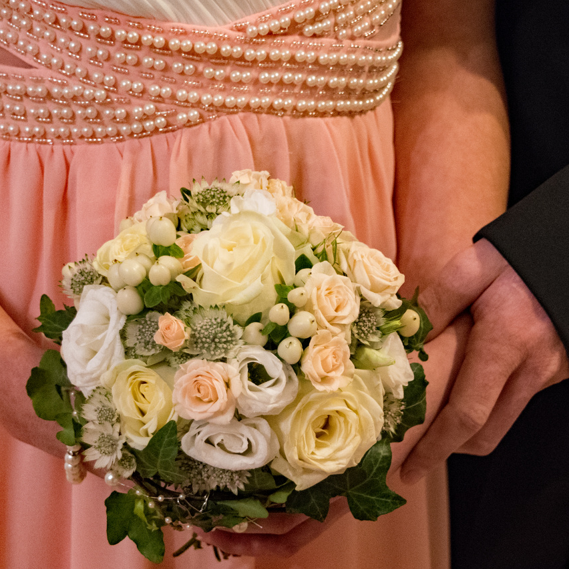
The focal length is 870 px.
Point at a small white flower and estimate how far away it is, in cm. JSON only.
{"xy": [93, 338], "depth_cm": 49.9}
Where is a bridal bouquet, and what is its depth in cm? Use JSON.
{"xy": [233, 364], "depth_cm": 46.8}
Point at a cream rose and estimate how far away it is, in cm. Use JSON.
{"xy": [328, 429], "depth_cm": 49.8}
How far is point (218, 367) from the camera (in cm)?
46.2
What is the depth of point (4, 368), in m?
0.599
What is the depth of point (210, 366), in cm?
46.2
